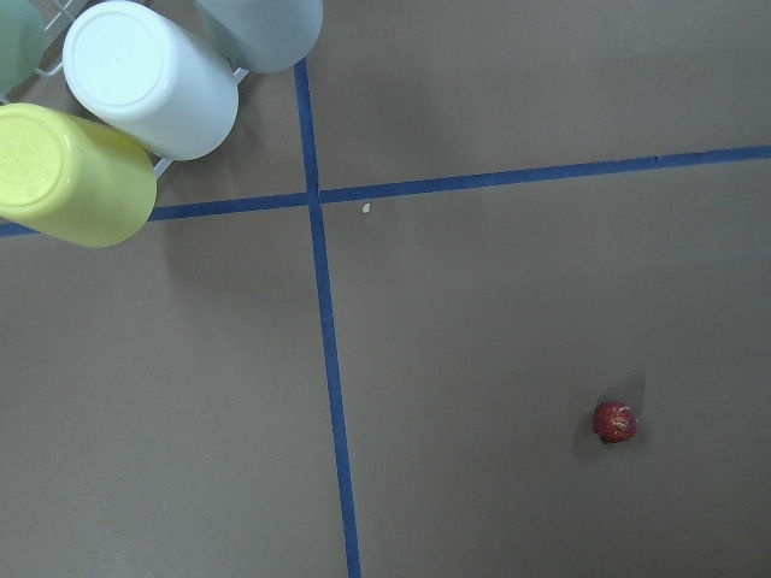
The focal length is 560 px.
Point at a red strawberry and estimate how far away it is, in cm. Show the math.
Location: (614, 422)
Opposite edges: (614, 401), (614, 442)
Size in the image = 442 - 401 = 41 px
Real size ≈ 2.9 cm
Distance from the camera = focal length * real size / size in the image = 560 * 2.9 / 41 = 39.6 cm
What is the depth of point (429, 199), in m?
0.427
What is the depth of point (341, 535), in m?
0.432
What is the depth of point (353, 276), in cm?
42.8
